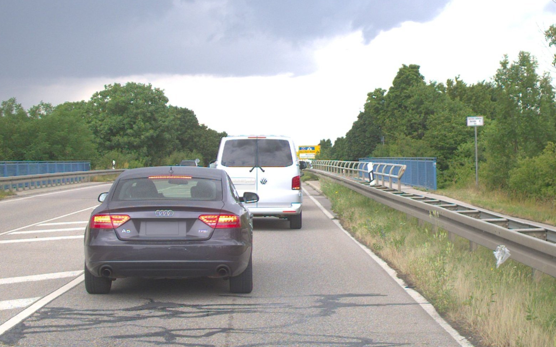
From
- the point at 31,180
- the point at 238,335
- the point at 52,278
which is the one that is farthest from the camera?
the point at 31,180

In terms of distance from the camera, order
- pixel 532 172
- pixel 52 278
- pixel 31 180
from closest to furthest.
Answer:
pixel 52 278 → pixel 532 172 → pixel 31 180

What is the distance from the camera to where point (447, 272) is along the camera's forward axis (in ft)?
45.3

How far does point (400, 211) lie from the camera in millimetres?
26404

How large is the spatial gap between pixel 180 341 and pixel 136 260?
2.29m

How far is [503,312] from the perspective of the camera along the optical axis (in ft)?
34.9

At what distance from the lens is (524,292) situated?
11.6 metres

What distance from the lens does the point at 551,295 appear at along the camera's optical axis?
1128cm

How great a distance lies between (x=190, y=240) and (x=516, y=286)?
3.31m

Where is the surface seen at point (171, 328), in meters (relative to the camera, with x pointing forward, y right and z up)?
(10.87, -0.95, -1.38)

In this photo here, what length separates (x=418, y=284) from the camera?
1449 centimetres

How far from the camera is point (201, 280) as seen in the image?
1289 cm

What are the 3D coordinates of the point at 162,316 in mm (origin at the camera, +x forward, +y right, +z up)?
(11694, -1106, -1367)

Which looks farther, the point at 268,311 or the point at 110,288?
the point at 110,288

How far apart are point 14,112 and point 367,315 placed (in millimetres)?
66199

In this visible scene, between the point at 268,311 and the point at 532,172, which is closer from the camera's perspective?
the point at 268,311

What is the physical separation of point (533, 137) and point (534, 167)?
4.17 meters

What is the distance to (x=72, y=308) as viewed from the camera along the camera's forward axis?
12.3 m

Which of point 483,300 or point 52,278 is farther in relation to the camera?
point 52,278

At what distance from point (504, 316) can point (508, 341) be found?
103 centimetres

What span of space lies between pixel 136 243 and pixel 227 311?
1.22 meters

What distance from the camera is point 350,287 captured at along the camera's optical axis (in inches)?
563

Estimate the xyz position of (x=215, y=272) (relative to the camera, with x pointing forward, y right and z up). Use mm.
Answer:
(12484, -646, -1010)
